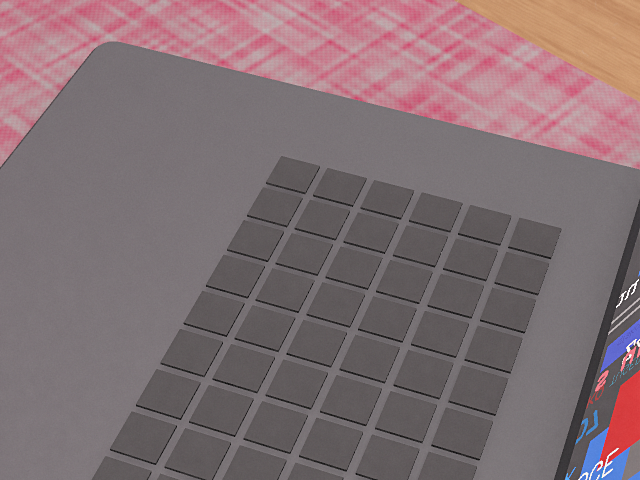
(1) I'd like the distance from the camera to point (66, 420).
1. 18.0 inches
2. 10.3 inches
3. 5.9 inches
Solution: 1. 18.0 inches
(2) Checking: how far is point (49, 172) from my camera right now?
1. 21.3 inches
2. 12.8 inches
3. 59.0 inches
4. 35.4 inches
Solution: 1. 21.3 inches
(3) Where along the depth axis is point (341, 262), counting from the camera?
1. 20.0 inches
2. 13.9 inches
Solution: 1. 20.0 inches
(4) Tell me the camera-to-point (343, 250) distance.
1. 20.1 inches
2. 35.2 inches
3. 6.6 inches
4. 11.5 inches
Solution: 1. 20.1 inches
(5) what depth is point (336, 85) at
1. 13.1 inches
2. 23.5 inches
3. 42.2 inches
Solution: 2. 23.5 inches
